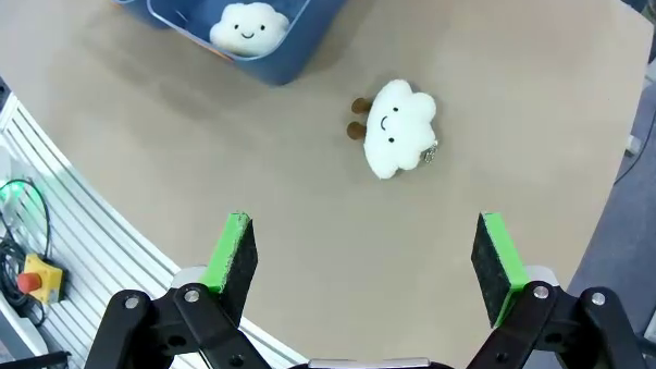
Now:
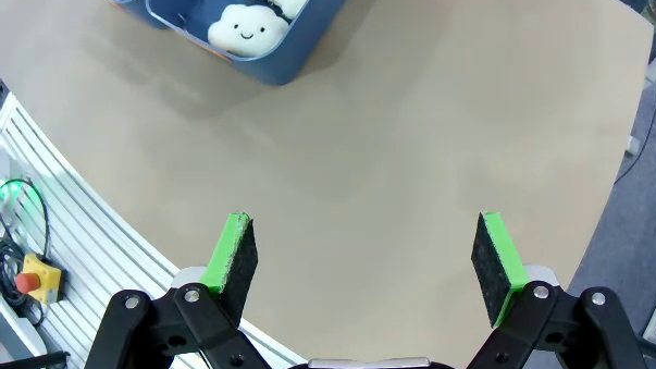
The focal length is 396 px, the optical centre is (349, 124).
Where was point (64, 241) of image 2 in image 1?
[65, 240]
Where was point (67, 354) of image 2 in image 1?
[69, 354]
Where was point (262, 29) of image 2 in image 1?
[263, 28]
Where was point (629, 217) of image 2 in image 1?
[630, 216]
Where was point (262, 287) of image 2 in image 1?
[263, 286]
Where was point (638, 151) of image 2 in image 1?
[638, 151]
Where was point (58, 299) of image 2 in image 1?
[59, 299]
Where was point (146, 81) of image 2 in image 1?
[147, 81]
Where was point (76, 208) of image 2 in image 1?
[78, 208]
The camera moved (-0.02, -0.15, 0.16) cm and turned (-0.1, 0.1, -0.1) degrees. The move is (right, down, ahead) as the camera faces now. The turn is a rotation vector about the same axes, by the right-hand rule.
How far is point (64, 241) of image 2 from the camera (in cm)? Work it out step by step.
Match in image 1: (65, 240)
Lens distortion: too large to triangulate
Depth ≈ 60.3 cm
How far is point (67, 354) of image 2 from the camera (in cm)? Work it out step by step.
Match in image 1: (69, 354)
Lens distortion: too large to triangulate
Depth ≈ 51.2 cm
